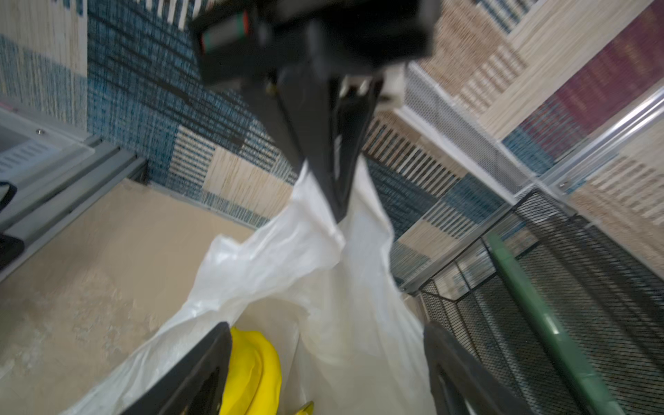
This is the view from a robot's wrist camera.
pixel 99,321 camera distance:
27.9 centimeters
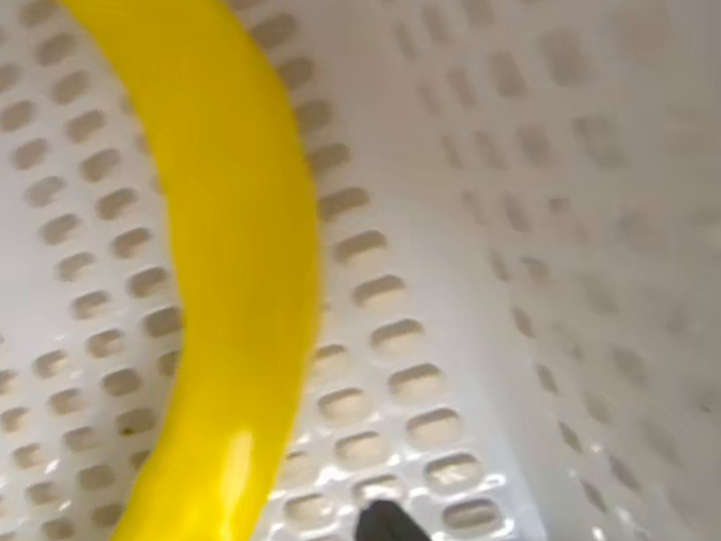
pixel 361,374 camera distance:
17.2 centimeters
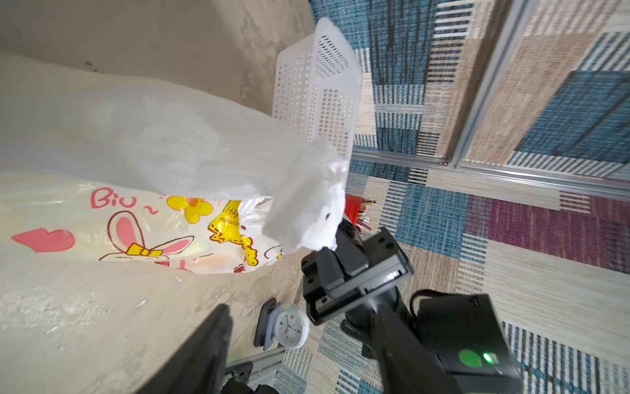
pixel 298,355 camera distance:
74.2 centimeters
